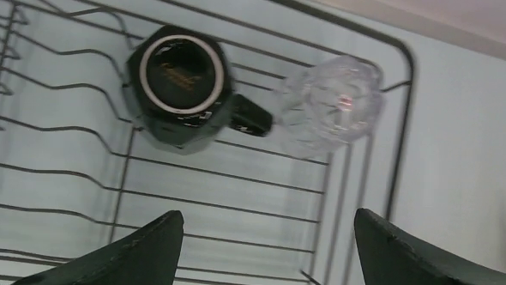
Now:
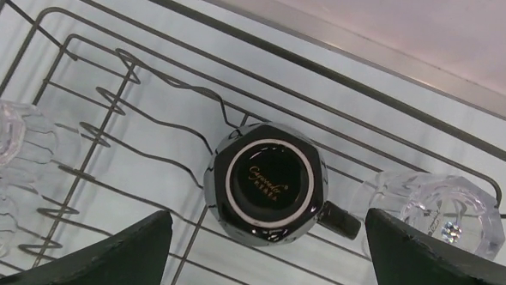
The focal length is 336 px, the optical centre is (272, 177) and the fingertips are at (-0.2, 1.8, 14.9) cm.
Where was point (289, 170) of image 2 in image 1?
[198, 63]
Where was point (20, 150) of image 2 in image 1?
out of view
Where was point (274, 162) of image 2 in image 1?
[183, 58]
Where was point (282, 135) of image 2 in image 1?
[185, 31]
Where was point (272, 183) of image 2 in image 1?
[185, 76]
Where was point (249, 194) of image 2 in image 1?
[166, 88]
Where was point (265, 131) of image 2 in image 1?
[168, 30]
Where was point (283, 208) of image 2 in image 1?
[199, 95]
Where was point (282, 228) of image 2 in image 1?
[202, 112]
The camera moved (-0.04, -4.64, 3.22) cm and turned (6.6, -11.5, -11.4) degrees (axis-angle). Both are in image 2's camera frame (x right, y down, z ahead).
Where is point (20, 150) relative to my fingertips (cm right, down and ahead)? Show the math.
In image 1: out of view, so can't triangulate
Estimated depth ≈ 23.6 cm
Right of the camera ≈ -17.9 cm
Down from the camera ≈ -1.9 cm
From the fingertips = (right, down, depth) − fingertips = (-17.9, -1.9, 23.6) − (-0.2, 1.8, 14.9) = (-17.7, -3.7, 8.7) cm
Between the fingers? no
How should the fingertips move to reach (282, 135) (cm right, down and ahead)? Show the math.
In image 1: (185, 31)
Lens distortion: small
Without the rotation = (185, 31) rotated by (-6.6, 11.5, 11.4) degrees = (281, 71)
Shift in y = 71 − 135 = -64 px
Pixels from centre = 71 − 177 = -106 px
Depth = (focal length × move down − pixels from centre × move ahead) ÷ shift = (336 × (-4.64) − (-106) × 3.22) ÷ (-64) = (-1559.04 − (-341.32)) ÷ (-64) = -1217.72 ÷ (-64) = 19.0 cm
Right of the camera = (x − centre x) × depth ÷ focal length = (282 − 272) × 19.0 ÷ 336 = 0.6 cm
Down from the camera = (y − centre y) × depth ÷ focal length = (135 − 177) × 19.0 ÷ 336 = -2.4 cm
From the fingertips = (right, down, depth) − fingertips = (0.6, -2.4, 19.0) − (-0.2, 1.8, 14.9) = (0.8, -4.2, 4.1) cm
Between the fingers? no
